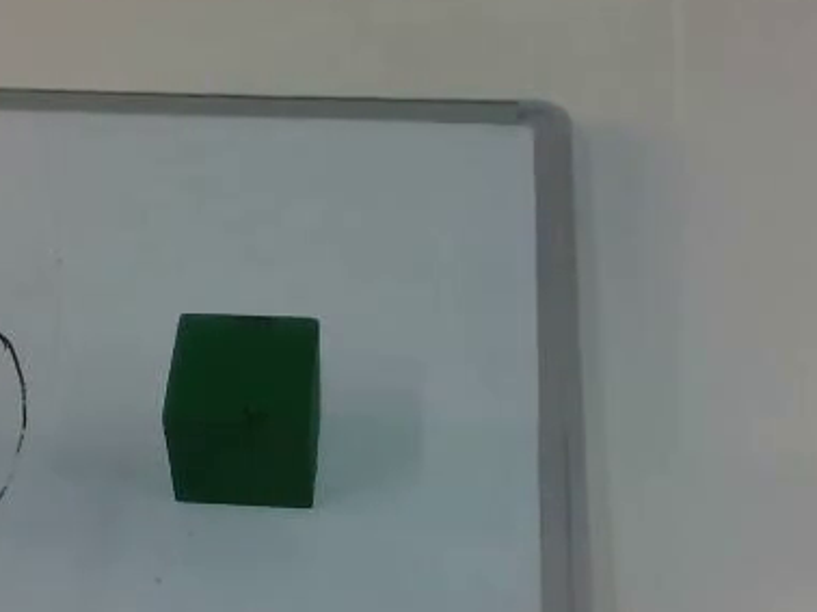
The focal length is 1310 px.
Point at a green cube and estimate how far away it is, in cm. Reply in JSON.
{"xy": [245, 373], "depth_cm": 43.4}
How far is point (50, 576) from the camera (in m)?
0.450
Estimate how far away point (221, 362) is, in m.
0.438
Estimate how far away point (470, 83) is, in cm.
62.6
